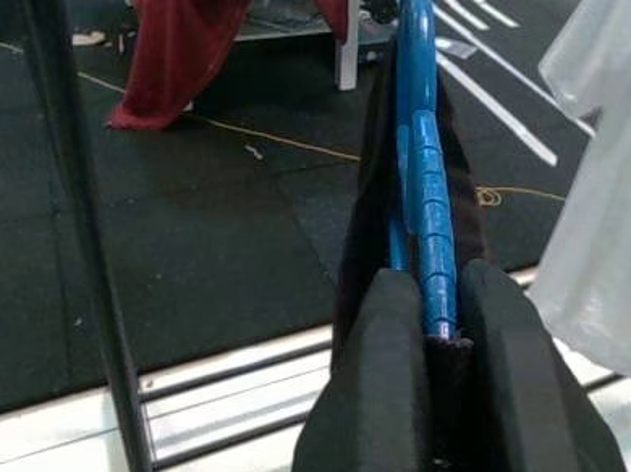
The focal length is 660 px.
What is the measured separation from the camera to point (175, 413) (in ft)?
3.194

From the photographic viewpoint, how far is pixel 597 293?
31.81 inches

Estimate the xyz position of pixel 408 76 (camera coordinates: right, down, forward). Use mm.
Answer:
(19, -34, 136)

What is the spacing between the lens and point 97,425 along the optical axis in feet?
3.208

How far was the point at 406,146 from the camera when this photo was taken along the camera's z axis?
5.27 inches

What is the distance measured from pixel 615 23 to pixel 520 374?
2.240 feet

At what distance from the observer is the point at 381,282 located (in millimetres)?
88

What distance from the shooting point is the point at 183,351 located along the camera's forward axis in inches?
40.92

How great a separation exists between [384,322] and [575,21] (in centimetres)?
71.5

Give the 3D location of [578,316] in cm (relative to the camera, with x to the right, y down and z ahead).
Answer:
(34.7, 10.6, 84.4)

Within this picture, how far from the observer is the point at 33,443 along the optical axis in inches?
37.66

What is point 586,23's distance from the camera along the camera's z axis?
67.5 centimetres

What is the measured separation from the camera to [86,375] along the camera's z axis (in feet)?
3.313

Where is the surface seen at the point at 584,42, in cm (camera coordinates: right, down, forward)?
(29.2, -21.1, 68.0)

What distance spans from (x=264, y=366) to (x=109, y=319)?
0.526 metres

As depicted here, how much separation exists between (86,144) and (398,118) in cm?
33.5

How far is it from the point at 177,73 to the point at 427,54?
1328mm

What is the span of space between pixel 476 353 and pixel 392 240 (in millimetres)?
55
